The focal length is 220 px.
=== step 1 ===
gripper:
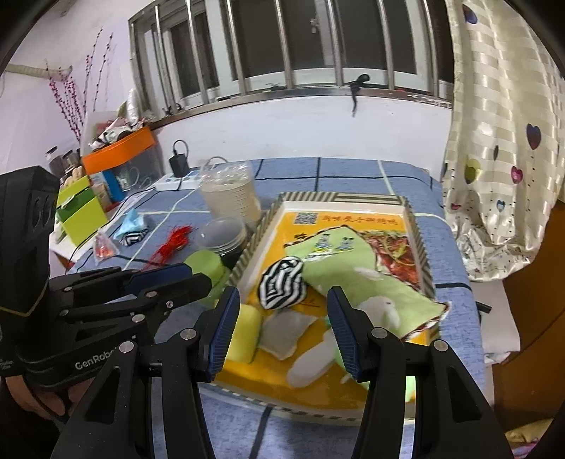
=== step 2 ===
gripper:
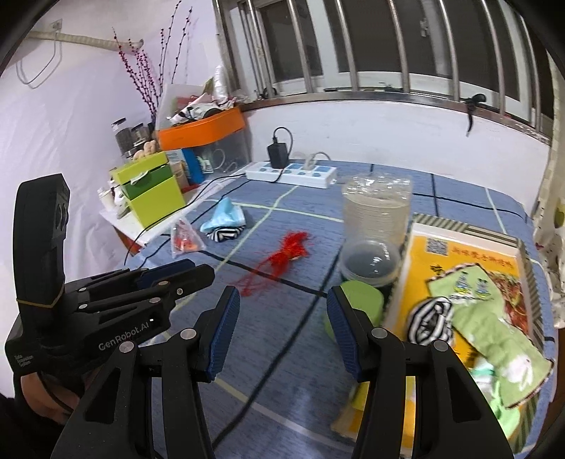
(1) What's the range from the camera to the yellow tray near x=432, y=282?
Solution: Somewhere near 22.1 centimetres.
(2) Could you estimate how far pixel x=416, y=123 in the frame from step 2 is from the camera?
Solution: Estimated at 41.7 centimetres.
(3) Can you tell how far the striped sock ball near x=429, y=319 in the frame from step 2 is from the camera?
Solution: Approximately 17.6 centimetres.
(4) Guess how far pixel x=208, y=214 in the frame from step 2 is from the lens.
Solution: I'd estimate 48.4 centimetres.
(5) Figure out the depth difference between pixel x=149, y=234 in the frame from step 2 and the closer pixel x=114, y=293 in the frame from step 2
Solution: Roughly 35.9 centimetres.
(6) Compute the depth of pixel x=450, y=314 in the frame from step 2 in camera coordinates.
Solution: Somewhere near 16.5 centimetres.
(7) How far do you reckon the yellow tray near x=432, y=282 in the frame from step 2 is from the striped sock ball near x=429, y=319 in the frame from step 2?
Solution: It comes to 6.5 centimetres.
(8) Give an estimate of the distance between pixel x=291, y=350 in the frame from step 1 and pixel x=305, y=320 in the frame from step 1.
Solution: Around 3.7 centimetres, point to point.
